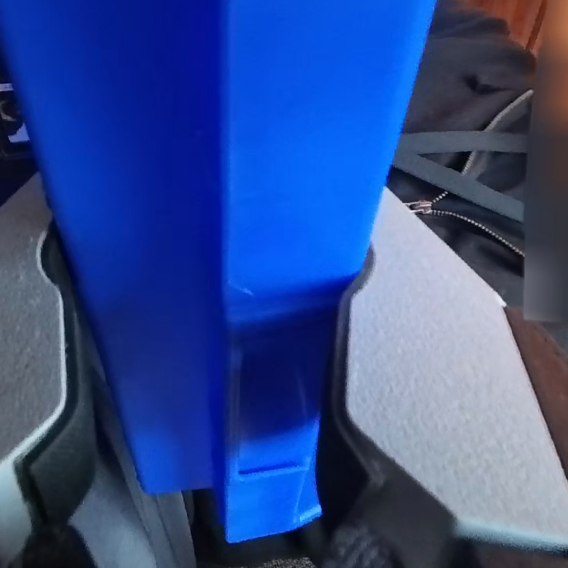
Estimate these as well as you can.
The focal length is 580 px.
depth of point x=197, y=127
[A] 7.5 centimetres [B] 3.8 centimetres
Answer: [A] 7.5 centimetres
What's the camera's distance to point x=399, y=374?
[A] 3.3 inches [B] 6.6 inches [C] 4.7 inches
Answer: [A] 3.3 inches
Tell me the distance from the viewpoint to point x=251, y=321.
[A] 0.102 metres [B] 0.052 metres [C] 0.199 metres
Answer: [A] 0.102 metres
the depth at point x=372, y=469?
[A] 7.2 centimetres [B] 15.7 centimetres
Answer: [A] 7.2 centimetres
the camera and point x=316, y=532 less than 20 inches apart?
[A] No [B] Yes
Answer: [B] Yes
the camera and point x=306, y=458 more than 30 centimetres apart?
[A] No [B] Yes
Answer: [A] No
